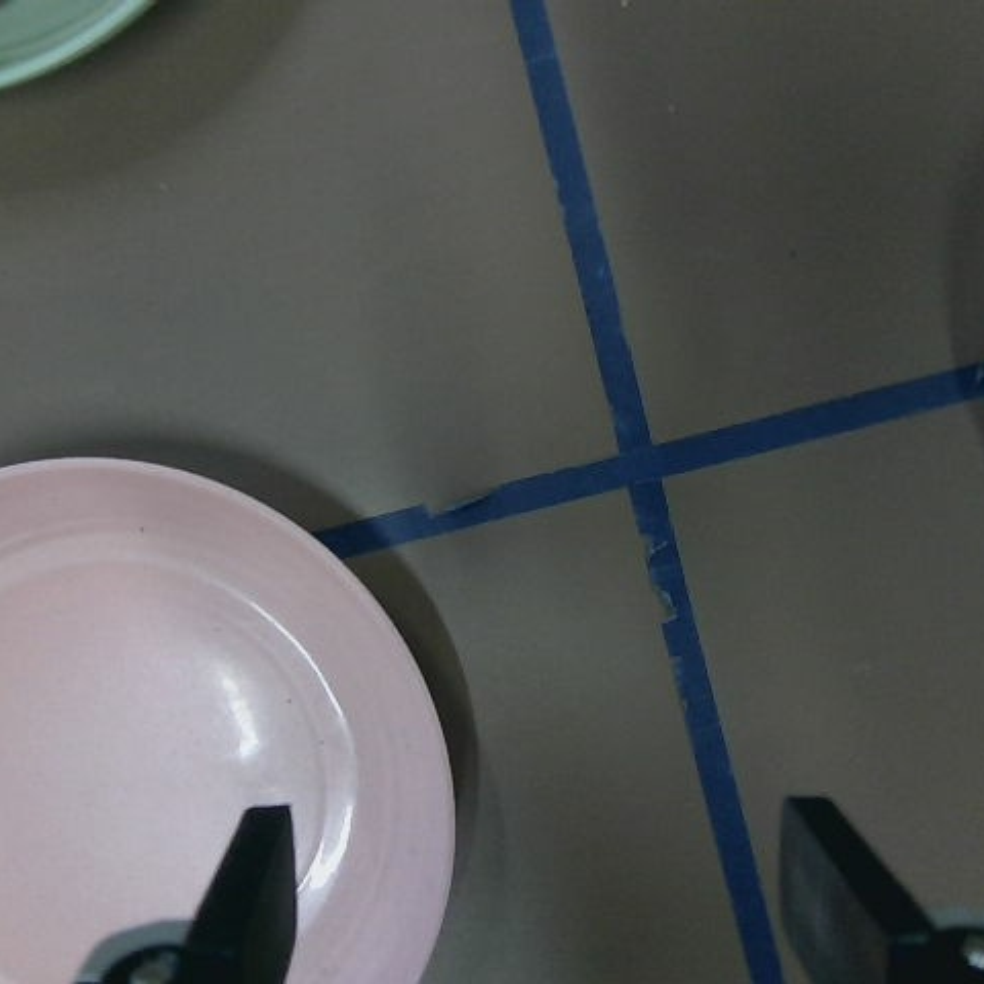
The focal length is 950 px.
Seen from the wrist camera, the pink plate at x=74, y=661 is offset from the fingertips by 12.5 centimeters to the left.
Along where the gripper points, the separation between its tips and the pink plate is 11.7 centimeters.
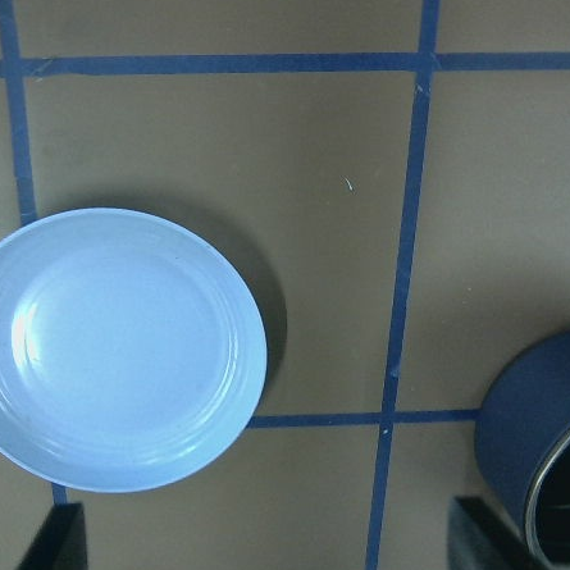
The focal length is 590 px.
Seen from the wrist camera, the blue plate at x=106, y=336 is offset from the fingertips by 8.8 centimeters to the left.
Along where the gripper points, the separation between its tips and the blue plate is 23.9 centimeters.
